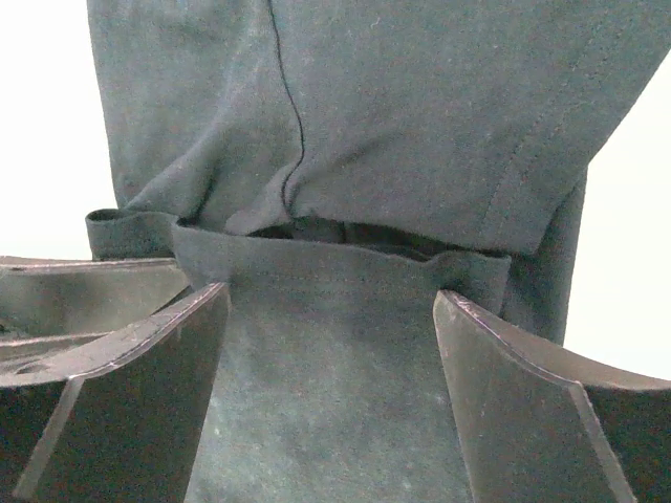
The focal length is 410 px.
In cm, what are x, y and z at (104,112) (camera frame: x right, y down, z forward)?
(-11.8, -7.0, 20.6)

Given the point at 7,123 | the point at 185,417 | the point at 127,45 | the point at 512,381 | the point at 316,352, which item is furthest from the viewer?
the point at 7,123

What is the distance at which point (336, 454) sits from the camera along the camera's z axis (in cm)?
17.7

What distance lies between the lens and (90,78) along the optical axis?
0.218 m

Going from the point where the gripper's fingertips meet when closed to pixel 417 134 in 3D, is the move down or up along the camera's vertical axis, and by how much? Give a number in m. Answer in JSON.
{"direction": "up", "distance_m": 0.058}

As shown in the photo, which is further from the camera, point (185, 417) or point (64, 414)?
point (185, 417)

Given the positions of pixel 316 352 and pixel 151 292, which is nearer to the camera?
pixel 316 352

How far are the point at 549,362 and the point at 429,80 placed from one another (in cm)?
9.7

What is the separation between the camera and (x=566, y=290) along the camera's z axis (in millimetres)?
132

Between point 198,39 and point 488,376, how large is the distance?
0.171 metres

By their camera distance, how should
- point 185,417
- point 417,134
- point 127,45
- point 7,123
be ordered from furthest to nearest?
1. point 7,123
2. point 127,45
3. point 417,134
4. point 185,417

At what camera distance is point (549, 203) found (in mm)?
126

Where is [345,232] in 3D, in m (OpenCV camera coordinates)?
(0.003, -0.007, 0.158)

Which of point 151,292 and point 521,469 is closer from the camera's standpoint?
point 521,469

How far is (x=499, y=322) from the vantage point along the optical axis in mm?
108

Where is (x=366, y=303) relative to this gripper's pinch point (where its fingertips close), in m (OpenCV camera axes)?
(0.014, 0.001, 0.003)

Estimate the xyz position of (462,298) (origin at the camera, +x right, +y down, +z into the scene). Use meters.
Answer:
(0.040, 0.015, 0.132)

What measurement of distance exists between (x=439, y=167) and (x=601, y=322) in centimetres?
7.3

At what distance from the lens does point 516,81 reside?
0.125 m

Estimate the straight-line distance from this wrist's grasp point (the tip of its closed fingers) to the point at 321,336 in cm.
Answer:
2.4

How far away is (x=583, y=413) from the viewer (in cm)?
6.1

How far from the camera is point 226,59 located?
0.169 metres

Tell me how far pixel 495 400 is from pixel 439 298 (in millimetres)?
51

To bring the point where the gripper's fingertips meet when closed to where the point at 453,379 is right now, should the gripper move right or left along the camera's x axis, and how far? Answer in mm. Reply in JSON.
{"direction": "right", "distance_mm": 39}

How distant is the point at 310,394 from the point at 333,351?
2.5 cm

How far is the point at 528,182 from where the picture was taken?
0.415 ft

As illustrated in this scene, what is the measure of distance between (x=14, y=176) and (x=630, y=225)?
33.1 centimetres
